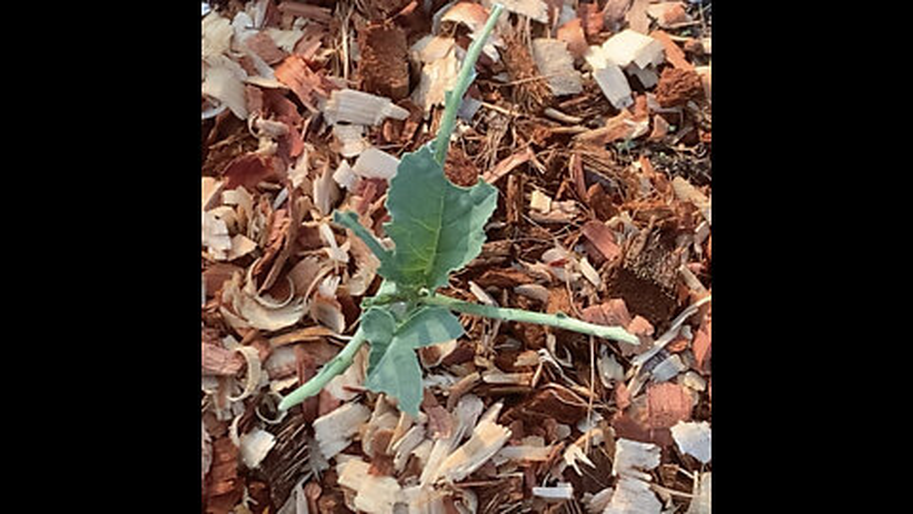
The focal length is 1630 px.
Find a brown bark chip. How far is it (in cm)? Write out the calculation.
Location: (385, 61)
Endpoints: (377, 25), (392, 99)
Apparent size = √((392 − 377)² + (99 − 25)²) = 76 px
Physical size ≈ 3.1 cm
Distance from the camera = focal length × physical size ÷ apparent size = 1630 × 3.1 ÷ 76 = 66.5 cm
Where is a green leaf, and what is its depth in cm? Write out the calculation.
Location: (432, 221)
Endpoints: (423, 286), (428, 145)
Apparent size = √((428 − 423)² + (286 − 145)²) = 141 px
Physical size ≈ 5.3 cm
Distance from the camera = focal length × physical size ÷ apparent size = 1630 × 5.3 ÷ 141 = 61.3 cm
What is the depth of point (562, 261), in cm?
67.5
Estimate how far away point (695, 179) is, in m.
0.680
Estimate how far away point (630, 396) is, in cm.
67.2
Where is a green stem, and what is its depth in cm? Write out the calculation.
Location: (531, 318)
Endpoints: (419, 299), (640, 341)
Apparent size = √((640 − 419)² + (341 − 299)²) = 225 px
Physical size ≈ 8.6 cm
Distance from the camera = focal length × physical size ÷ apparent size = 1630 × 8.6 ÷ 225 = 62.3 cm
